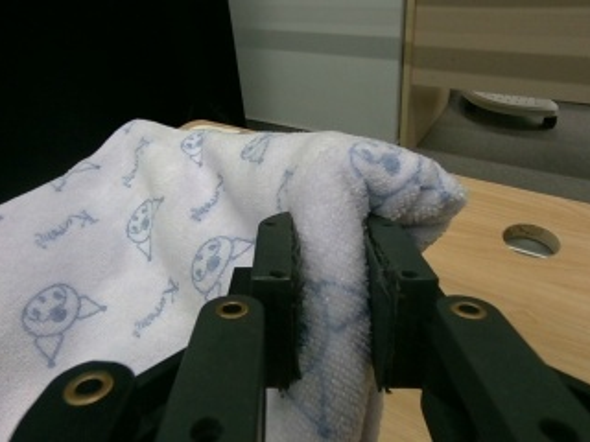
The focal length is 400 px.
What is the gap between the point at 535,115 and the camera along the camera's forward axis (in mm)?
1649

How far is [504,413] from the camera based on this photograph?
4.8 centimetres

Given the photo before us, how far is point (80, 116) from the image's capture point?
3.471ft

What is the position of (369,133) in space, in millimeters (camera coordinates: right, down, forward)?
(291, -342, 1569)

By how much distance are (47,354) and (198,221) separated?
0.230 feet

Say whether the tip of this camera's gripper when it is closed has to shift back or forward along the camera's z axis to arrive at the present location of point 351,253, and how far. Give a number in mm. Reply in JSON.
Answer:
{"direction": "back", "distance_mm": 23}

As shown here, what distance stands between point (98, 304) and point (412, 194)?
124 millimetres

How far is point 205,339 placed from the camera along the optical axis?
0.06 meters

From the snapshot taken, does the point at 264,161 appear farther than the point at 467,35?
No

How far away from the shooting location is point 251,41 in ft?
4.91

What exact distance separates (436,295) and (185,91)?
4.581 feet

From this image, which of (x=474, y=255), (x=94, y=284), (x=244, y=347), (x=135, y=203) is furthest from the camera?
(x=474, y=255)

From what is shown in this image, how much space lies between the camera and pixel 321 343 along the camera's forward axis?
0.08 m

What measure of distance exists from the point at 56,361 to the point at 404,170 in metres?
0.13

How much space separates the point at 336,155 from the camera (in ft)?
0.34

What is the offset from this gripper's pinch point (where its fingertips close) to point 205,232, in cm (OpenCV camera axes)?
(-4.0, -0.2, 3.3)

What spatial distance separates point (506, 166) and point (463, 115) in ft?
1.48

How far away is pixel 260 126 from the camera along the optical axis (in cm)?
173.8

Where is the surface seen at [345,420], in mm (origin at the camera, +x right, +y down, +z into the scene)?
(10, 38, 77)

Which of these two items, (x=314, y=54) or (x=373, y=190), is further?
(x=314, y=54)

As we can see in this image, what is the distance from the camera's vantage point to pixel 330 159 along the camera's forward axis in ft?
0.34

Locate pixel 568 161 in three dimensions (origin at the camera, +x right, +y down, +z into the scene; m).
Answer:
(1.005, -0.220, 1.472)

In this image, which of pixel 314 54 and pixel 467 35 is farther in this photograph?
pixel 314 54

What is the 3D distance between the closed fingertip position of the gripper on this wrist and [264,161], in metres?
0.04

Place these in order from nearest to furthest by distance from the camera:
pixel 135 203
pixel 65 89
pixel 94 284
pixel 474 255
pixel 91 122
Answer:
pixel 94 284, pixel 135 203, pixel 474 255, pixel 65 89, pixel 91 122

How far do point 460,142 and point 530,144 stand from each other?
261 millimetres

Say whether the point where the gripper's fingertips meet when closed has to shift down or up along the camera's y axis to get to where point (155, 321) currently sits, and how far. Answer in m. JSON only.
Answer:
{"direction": "down", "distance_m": 0.028}
